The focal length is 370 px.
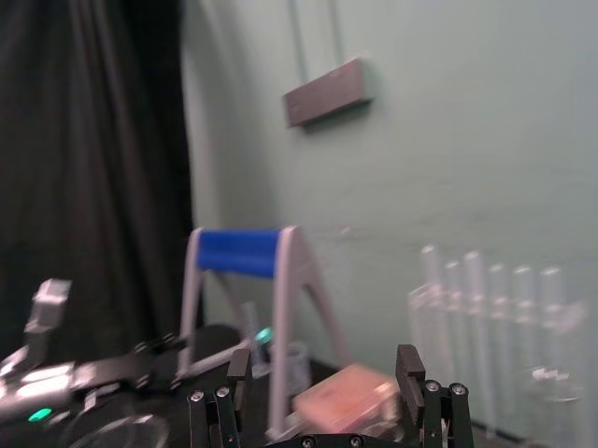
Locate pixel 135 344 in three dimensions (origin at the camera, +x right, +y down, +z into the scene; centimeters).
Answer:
(-50.4, 34.6, 109.9)

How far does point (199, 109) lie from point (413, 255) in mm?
1018

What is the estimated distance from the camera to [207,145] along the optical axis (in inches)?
55.39

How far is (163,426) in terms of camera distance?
0.35 m

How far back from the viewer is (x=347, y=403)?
17.86 inches

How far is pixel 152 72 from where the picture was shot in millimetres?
1227

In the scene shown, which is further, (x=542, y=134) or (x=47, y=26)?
(x=47, y=26)

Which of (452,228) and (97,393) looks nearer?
(97,393)

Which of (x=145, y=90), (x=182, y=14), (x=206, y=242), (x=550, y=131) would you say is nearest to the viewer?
(x=550, y=131)

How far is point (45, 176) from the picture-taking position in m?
1.14

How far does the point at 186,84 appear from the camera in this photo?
1.43 meters

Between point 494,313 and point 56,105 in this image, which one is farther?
point 56,105

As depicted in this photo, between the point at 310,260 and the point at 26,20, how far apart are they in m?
1.25

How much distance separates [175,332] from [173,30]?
1.05 metres

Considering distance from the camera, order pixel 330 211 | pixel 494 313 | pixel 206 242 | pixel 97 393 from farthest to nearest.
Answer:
pixel 330 211, pixel 206 242, pixel 97 393, pixel 494 313

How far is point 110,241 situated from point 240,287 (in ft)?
1.58

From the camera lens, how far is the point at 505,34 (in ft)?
1.94

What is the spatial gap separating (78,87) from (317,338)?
107.8cm

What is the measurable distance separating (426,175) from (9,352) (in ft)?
4.28

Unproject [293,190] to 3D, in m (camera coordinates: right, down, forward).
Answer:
(-0.026, -0.113, 1.070)

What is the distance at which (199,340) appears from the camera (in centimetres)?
87.2

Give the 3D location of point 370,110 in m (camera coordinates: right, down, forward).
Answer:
(0.150, -0.265, 0.813)

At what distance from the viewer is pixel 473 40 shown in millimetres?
629
